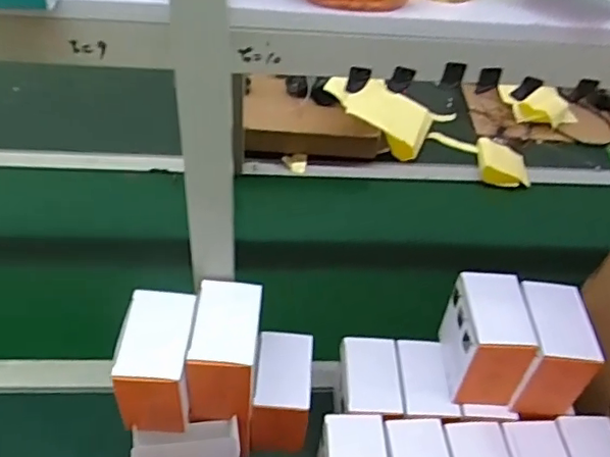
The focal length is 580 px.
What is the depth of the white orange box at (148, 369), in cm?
58.3
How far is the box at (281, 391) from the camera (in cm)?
70.2
